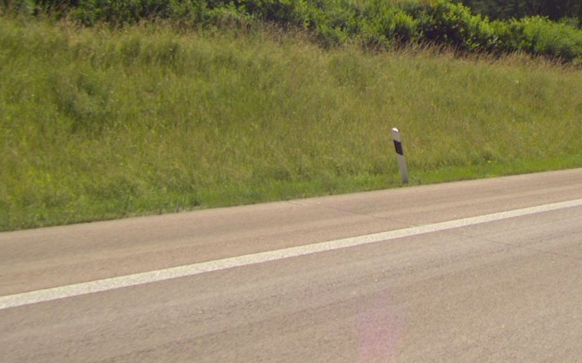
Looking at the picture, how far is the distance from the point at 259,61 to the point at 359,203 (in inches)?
346

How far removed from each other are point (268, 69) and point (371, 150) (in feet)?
13.6

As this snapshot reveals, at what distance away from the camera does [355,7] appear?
28520 millimetres

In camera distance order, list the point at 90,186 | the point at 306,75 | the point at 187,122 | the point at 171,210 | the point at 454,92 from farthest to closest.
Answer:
the point at 454,92 > the point at 306,75 > the point at 187,122 > the point at 90,186 > the point at 171,210

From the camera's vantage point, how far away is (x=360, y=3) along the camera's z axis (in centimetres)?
2813

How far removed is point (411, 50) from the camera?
1066 inches

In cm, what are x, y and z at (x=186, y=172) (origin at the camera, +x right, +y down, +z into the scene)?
(-184, -17, 1212)

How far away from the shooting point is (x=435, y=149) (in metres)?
16.2

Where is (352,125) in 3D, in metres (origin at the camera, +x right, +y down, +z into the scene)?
(1.52, -1.33, 16.43)

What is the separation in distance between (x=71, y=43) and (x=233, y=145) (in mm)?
4645

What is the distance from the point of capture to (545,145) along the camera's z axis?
18933mm

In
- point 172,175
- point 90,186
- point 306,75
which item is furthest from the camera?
point 306,75

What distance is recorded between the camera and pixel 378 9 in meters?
29.1

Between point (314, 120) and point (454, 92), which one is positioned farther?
point (454, 92)

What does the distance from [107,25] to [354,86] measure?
7.38m

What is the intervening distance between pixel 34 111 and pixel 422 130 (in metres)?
9.24

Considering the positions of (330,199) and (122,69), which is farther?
(122,69)

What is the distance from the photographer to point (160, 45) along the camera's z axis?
1692cm

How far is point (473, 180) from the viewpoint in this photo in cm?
1204

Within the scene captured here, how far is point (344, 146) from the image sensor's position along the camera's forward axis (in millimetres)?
15111

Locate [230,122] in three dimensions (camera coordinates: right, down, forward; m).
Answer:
(-1.30, -1.24, 14.78)

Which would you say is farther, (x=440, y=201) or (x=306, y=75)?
(x=306, y=75)

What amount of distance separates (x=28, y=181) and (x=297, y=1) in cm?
1561
